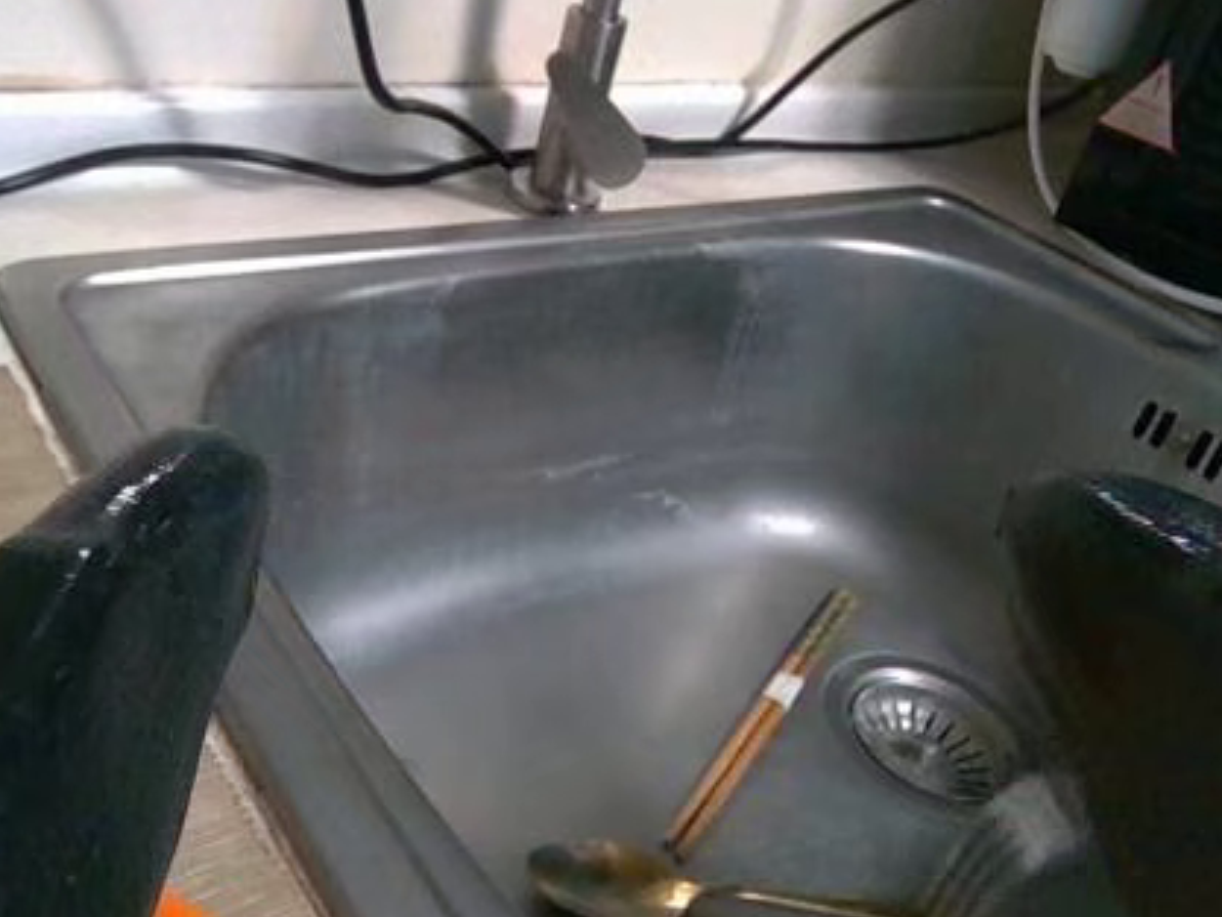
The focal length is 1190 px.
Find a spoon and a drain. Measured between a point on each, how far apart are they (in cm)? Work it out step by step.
Spoon: pixel (625, 889), depth ≈ 46.1 cm
Drain: pixel (924, 728), depth ≈ 60.3 cm
Difference in the image plane ≈ 16.4 cm
Depth difference = 60.3 − 46.1 = 14.2 cm
Straight-line distance = √(difference in the image plane² + depth difference²) = √(16.4² + 14.2²) = 21.7 cm
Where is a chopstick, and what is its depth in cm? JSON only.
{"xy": [754, 730], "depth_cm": 57.1}
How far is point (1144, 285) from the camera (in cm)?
64.8
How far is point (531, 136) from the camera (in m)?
0.60
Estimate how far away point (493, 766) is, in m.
0.52
